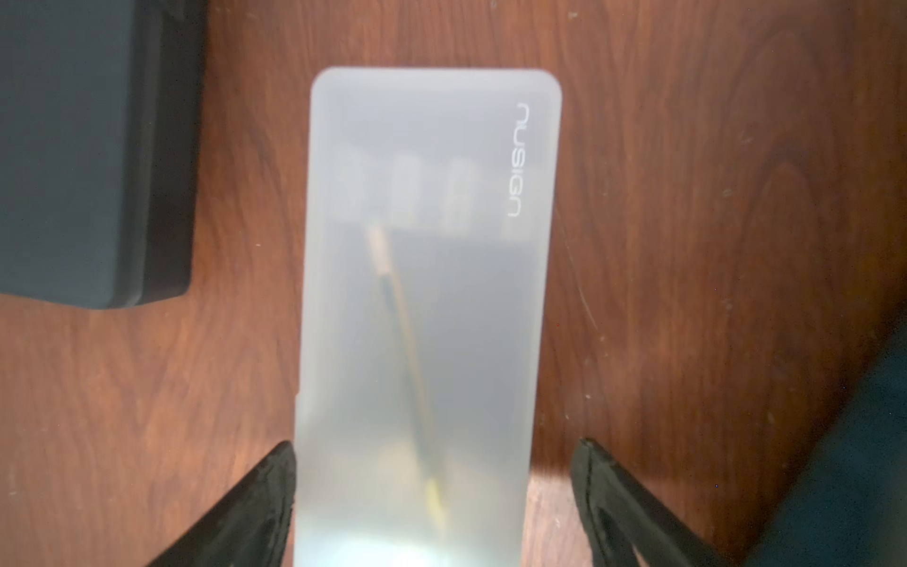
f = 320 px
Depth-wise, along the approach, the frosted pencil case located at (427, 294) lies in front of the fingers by 1.3 in.
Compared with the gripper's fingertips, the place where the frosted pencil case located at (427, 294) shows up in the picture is higher.
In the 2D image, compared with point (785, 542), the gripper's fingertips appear higher.
